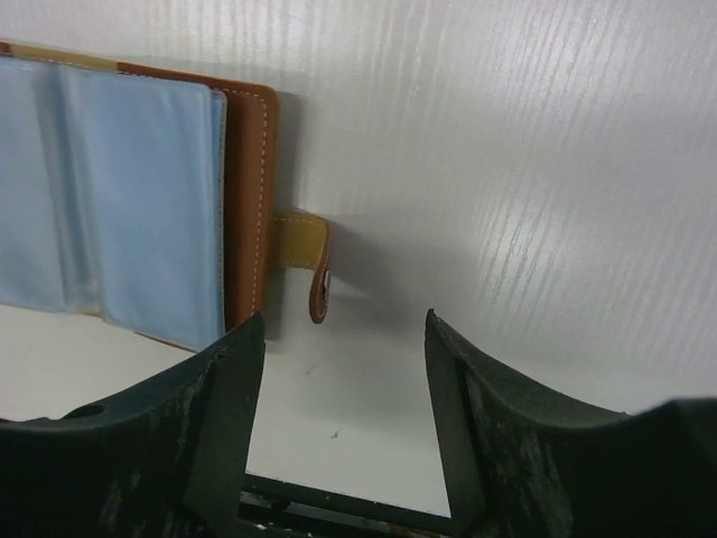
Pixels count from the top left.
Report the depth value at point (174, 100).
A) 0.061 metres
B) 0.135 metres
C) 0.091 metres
B
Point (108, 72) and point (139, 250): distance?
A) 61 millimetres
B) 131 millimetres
A
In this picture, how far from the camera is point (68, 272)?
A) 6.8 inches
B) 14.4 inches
A
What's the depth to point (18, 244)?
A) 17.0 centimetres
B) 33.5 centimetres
A
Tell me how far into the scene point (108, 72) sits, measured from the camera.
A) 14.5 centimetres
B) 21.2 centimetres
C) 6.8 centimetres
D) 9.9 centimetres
A
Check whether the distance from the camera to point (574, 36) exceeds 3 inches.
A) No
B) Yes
B
